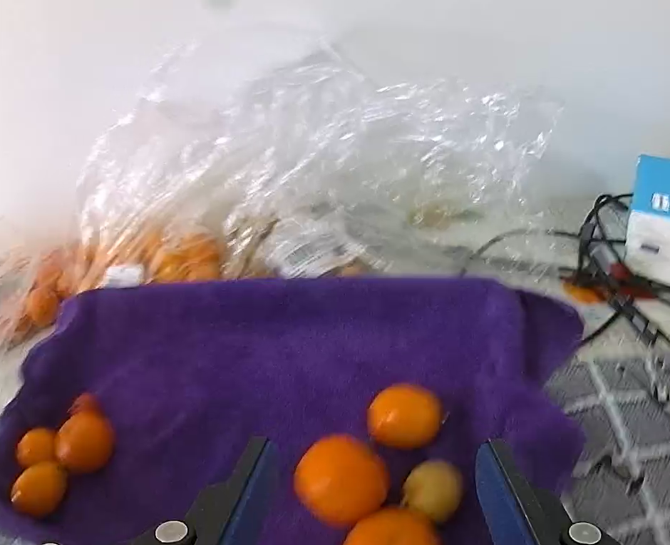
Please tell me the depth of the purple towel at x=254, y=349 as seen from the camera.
Approximately 11.6 in.
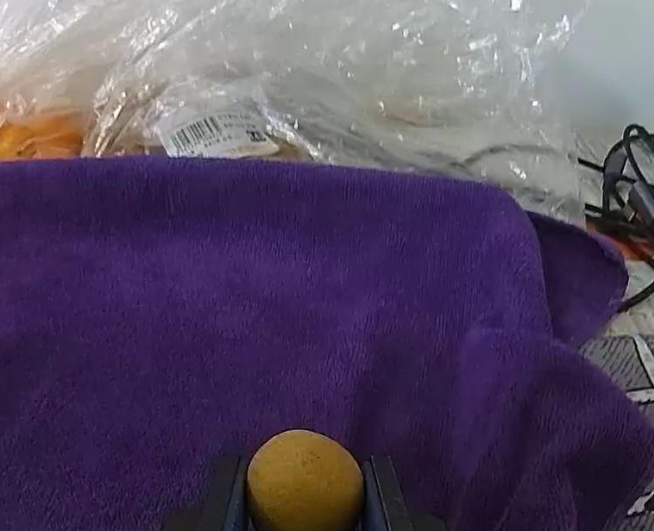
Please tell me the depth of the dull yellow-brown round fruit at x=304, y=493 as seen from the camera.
Approximately 3.8 in.
